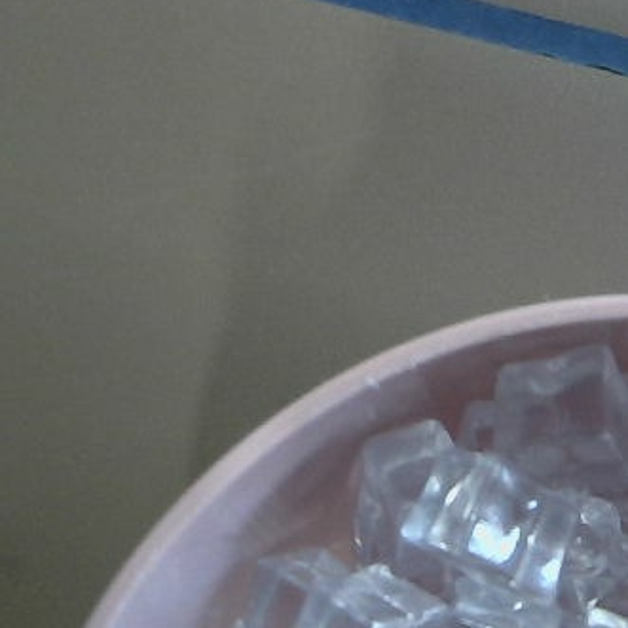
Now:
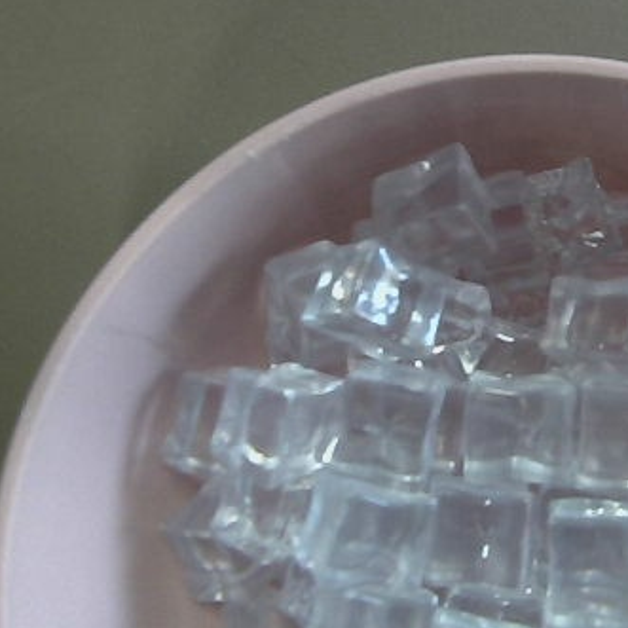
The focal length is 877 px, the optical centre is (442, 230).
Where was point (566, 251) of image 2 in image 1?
out of view
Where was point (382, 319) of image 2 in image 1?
[496, 557]
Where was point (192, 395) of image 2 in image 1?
[266, 582]
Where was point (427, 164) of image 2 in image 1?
[564, 360]
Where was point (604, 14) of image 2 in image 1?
out of view
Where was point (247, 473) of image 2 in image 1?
out of view
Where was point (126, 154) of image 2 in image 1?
[224, 275]
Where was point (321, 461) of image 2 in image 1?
out of view
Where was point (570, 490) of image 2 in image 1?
out of view
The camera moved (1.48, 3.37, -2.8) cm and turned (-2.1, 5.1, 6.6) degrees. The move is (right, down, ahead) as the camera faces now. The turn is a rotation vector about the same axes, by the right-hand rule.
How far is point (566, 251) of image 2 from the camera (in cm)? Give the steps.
Match in image 1: out of view, so can't triangulate
Estimated depth ≈ 21.5 cm
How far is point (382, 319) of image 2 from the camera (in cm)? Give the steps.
Match in image 1: (496, 557)
Lens distortion: small
Without the rotation = (496, 557) rotated by (2.1, -5.1, -6.6) degrees = (453, 516)
Disparity in y = 516 - 319 = 197 px
Pixels from centre = 516 - 230 = 286 px
Depth = (focal length * move down - pixels from centre * move ahead) / disparity = (877 * 3.37 - 286 * (-2.8)) / 197 = (2955.49 - (-800.8)) / 197 = 3756.29 / 197 = 19.1 cm
